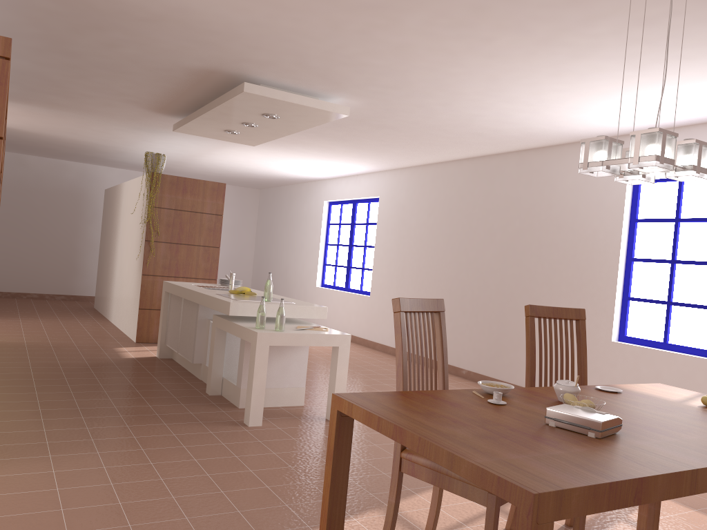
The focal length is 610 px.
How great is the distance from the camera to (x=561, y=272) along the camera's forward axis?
19.0 feet

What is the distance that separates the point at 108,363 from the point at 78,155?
217 inches

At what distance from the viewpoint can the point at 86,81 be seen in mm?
5192

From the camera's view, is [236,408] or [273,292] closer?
[236,408]

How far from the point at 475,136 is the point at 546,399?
4.06 meters

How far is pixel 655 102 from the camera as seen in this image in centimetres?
430

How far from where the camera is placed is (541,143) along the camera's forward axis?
5962mm

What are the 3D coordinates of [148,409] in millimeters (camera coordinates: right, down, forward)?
(-1455, 1028, 4352)

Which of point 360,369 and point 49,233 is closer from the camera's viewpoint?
point 360,369

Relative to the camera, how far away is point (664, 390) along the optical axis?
2763mm

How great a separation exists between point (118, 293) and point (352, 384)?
4140 millimetres

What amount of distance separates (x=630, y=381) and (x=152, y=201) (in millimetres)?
5369

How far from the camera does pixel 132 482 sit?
302 centimetres

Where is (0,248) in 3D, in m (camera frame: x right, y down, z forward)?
(-6.05, -0.28, 10.49)

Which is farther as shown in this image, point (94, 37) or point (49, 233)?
point (49, 233)

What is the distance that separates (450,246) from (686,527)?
4.46 metres

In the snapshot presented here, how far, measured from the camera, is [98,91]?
5522mm

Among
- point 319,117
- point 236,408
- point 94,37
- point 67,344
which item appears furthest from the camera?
point 67,344

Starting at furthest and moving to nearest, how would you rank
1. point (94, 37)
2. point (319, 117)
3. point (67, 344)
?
point (67, 344), point (319, 117), point (94, 37)

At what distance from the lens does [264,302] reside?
4812mm

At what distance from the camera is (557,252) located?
586cm

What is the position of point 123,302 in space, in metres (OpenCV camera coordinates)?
(-3.02, 0.49, 8.03)

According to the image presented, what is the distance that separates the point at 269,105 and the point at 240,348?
75.8 inches
